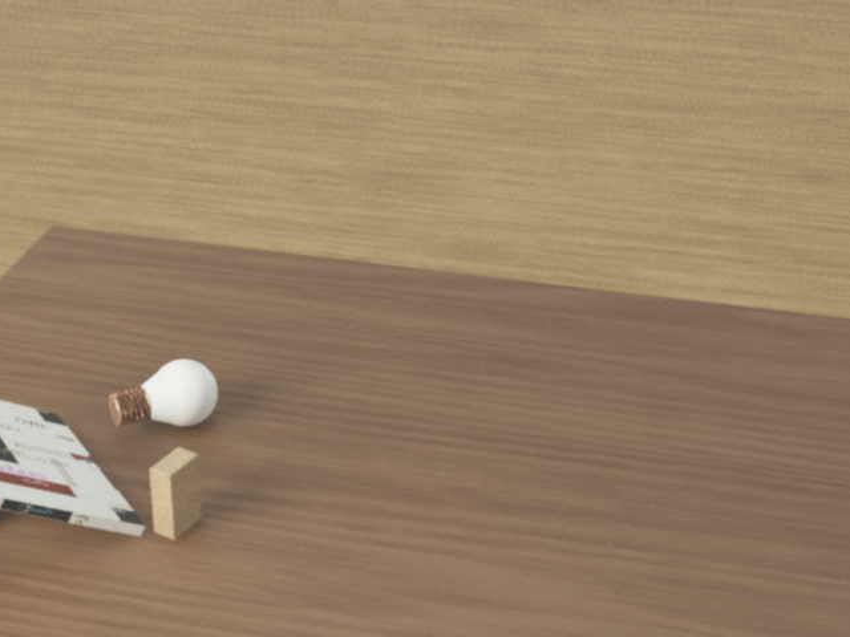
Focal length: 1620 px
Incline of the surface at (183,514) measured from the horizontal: 90°
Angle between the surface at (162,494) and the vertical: 0°
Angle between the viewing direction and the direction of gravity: 61°
